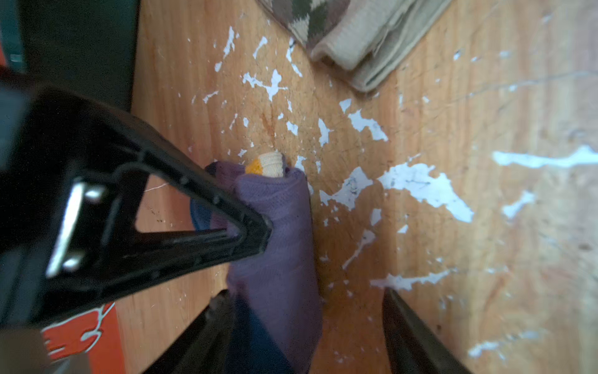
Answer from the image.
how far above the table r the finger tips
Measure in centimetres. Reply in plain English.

I'd estimate 3.6 centimetres.

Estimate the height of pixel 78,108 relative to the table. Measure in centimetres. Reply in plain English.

It's 9.1 centimetres up.

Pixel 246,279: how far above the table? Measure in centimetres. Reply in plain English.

Its height is 4.1 centimetres.

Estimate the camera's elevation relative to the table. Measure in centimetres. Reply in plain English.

It's 10.5 centimetres up.

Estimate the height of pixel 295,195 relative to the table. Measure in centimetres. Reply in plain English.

It's 1.5 centimetres up.

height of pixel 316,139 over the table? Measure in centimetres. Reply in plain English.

Its height is 0.0 centimetres.

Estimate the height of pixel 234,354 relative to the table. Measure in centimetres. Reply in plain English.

It's 5.3 centimetres up.

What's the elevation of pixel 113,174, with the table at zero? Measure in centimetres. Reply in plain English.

Its height is 8.6 centimetres.

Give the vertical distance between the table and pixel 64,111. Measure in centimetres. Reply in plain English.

It's 9.4 centimetres up.

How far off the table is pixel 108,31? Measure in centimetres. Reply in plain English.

It's 2.6 centimetres up.

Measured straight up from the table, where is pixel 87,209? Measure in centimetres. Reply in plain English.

Its height is 9.2 centimetres.

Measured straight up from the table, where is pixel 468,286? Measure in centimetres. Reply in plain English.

Its height is 0.0 centimetres.

